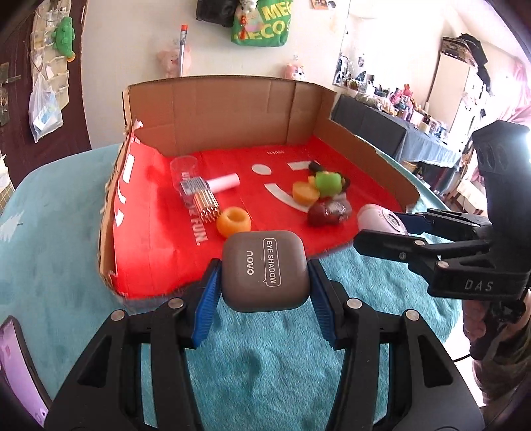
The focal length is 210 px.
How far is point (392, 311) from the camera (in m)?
0.17
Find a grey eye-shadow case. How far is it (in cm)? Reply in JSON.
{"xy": [264, 270], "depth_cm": 10.5}
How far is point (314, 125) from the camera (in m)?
0.40
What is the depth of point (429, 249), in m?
0.09
